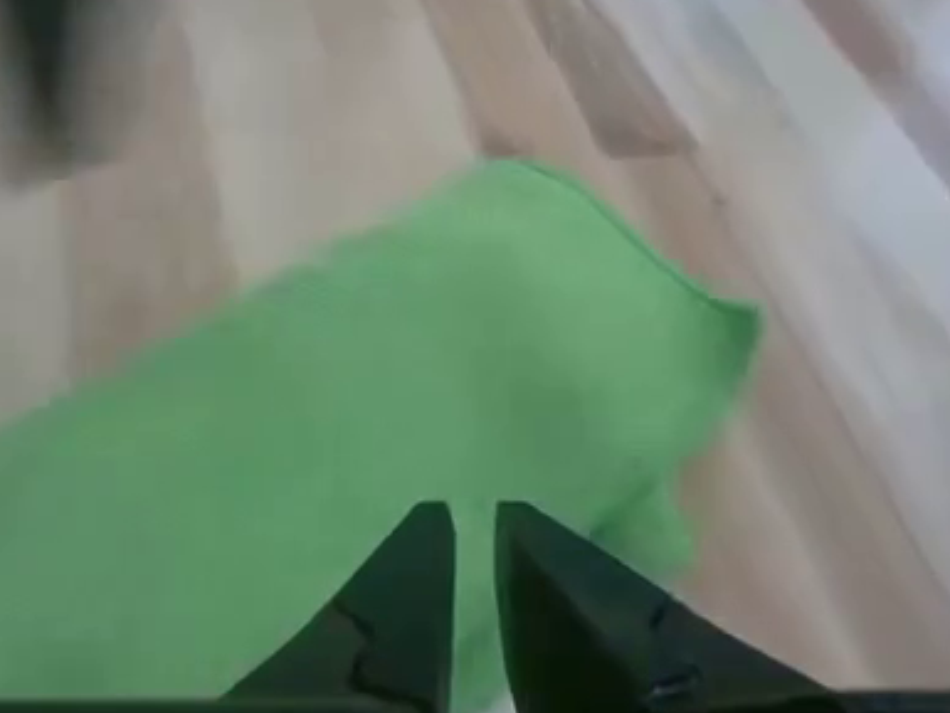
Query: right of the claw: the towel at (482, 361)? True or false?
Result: True
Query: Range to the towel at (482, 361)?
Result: 22.0 centimeters
